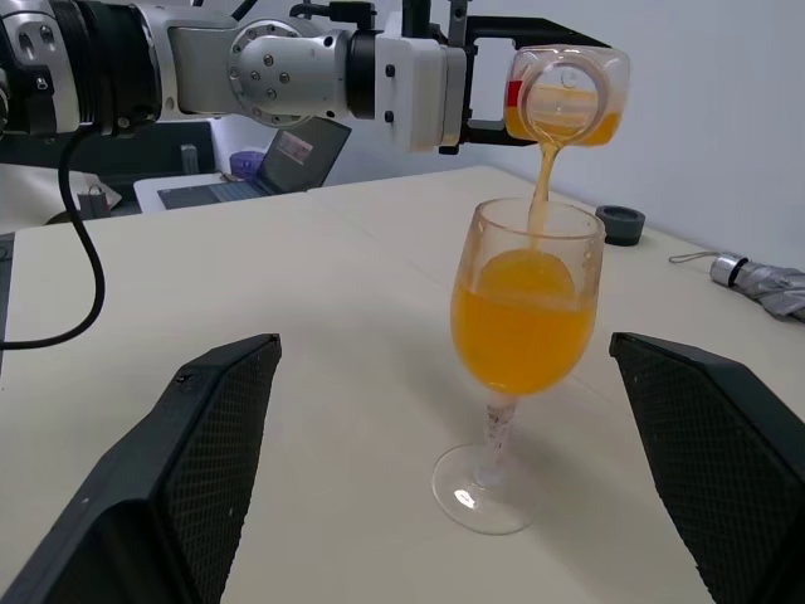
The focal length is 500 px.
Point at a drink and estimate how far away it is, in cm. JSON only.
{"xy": [523, 321], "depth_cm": 22.8}
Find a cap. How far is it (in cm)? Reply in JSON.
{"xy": [624, 223], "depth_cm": 64.5}
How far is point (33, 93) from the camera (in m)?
0.239
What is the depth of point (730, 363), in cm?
7.7
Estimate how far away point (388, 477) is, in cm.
30.6
